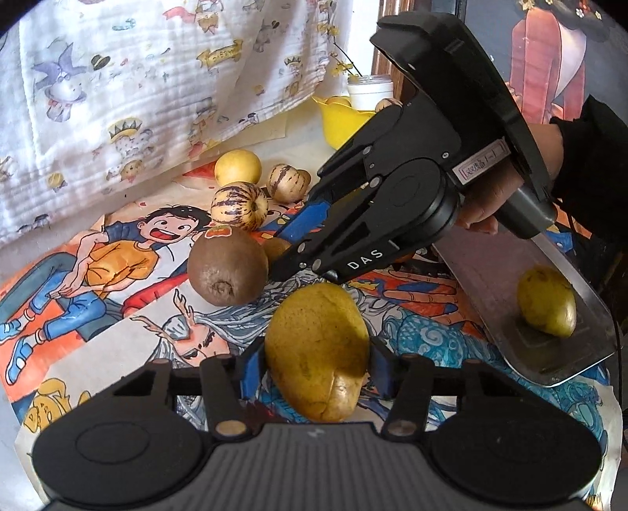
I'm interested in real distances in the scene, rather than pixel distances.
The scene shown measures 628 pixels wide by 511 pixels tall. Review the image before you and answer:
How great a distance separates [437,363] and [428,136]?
141 mm

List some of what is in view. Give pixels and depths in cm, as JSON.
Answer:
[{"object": "yellow mango", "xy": [317, 356], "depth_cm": 12.2}]

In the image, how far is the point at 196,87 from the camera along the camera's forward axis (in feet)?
0.81

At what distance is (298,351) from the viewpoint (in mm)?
124

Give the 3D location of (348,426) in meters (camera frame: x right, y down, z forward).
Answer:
(0.007, 0.035, 0.060)

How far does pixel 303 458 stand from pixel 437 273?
0.788 feet

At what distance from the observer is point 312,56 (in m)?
0.42

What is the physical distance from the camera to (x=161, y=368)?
0.09 metres

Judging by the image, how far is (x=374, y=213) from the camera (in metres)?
0.14

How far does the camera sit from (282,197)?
12.61 inches

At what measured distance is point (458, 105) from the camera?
0.10 meters

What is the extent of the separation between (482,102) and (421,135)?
50 millimetres

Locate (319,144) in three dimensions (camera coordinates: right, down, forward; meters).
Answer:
(0.006, -0.257, 0.545)

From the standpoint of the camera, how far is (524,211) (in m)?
0.16

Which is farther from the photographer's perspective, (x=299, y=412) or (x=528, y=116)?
(x=528, y=116)

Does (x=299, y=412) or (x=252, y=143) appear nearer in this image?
(x=299, y=412)

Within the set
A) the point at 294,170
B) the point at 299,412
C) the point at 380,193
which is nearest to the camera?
the point at 299,412

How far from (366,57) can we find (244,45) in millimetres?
398
